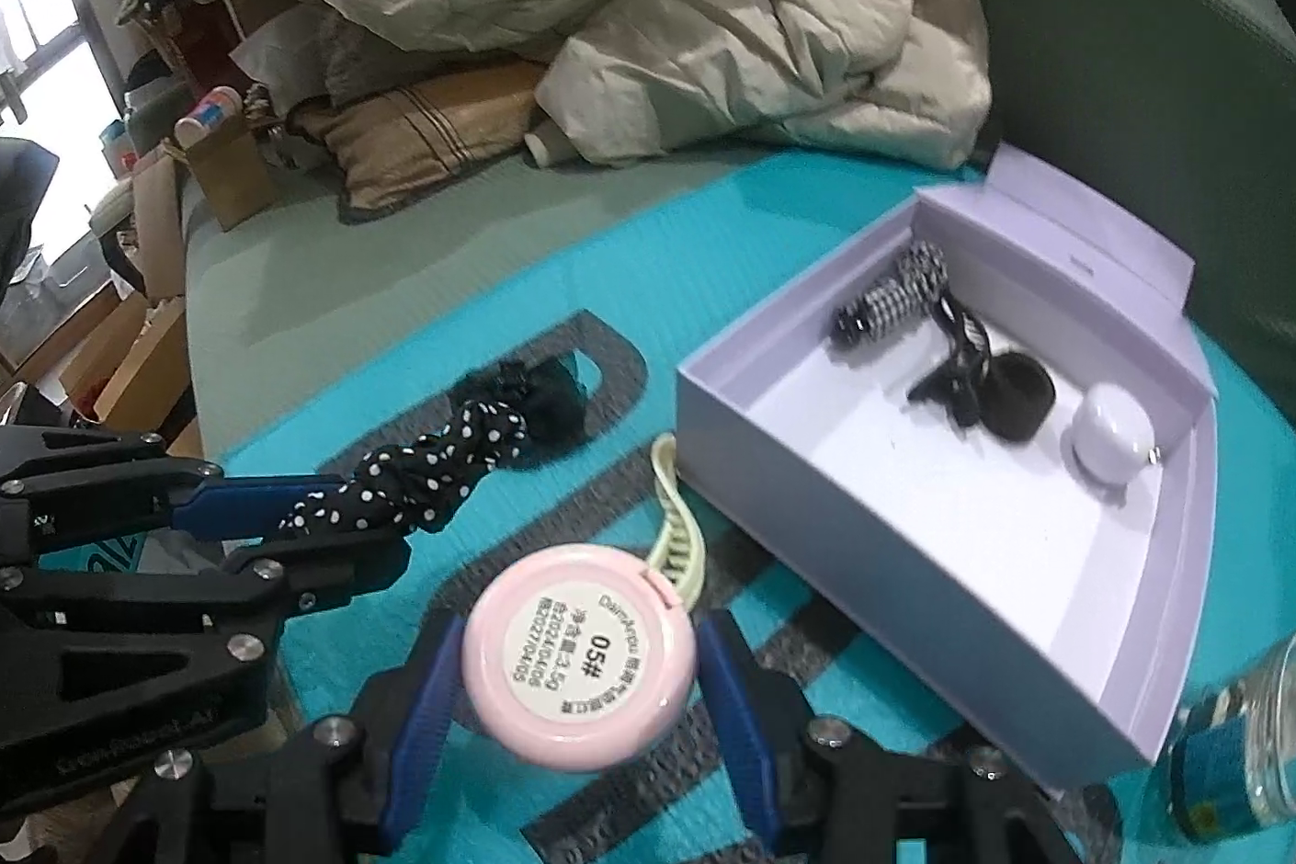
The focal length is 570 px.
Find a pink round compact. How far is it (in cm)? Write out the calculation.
Position in the image: (581, 644)
Opposite edges: (475, 708), (683, 604)
Span in pixels = sqrt((683 - 475)**2 + (708 - 604)**2) = 233 px
Actual span ~ 4.7 cm
Distance = focal length * actual span / span in pixels = 570 * 4.7 / 233 = 11.5 cm
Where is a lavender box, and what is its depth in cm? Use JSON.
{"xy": [1040, 599], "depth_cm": 17.6}
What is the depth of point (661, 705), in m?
0.101
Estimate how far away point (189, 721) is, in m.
0.072
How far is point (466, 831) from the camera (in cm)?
16.9
